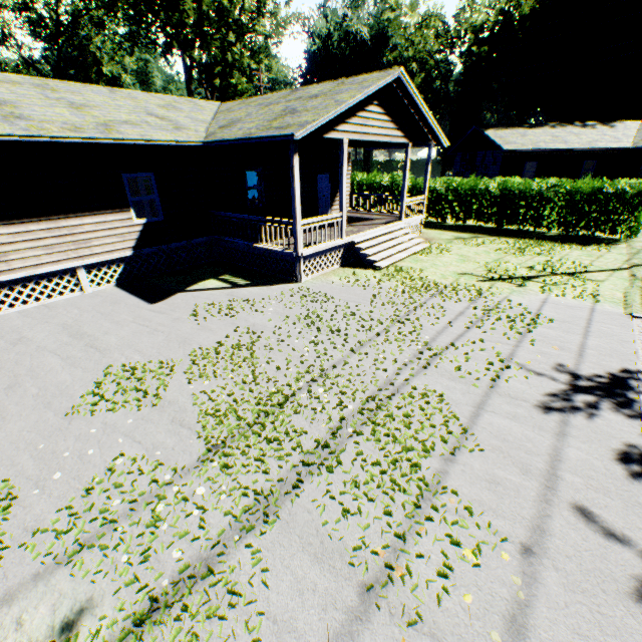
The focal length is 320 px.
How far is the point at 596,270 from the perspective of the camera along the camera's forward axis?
1200cm

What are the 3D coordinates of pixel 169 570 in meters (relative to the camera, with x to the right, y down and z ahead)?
(-1.58, 2.60, 3.34)

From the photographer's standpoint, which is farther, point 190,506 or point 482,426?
point 482,426

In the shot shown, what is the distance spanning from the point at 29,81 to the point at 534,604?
18.6 m

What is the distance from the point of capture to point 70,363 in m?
6.88

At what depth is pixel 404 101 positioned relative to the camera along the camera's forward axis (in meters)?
13.2

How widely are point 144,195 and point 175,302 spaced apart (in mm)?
9788

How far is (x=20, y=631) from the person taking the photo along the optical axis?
292 centimetres

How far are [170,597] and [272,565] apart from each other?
1.00 meters

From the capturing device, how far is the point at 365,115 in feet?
37.7

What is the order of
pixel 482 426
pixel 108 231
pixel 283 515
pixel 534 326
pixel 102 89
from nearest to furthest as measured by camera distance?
pixel 283 515, pixel 482 426, pixel 534 326, pixel 108 231, pixel 102 89

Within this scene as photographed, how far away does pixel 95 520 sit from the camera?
382 cm

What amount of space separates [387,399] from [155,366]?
4.74 meters

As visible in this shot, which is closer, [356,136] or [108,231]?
[108,231]

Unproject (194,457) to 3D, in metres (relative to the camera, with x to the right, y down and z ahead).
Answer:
(-1.83, 1.97, 4.62)

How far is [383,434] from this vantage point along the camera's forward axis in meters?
4.91

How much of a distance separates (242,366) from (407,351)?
3.58m

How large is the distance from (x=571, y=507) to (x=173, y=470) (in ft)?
16.7

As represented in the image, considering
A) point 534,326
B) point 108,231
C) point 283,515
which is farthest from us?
point 108,231

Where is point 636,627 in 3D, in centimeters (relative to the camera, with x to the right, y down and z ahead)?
(283, 275, 288)

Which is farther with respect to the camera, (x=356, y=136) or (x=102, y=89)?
(x=102, y=89)

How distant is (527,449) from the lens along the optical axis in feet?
15.3

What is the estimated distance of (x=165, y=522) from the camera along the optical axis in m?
3.79
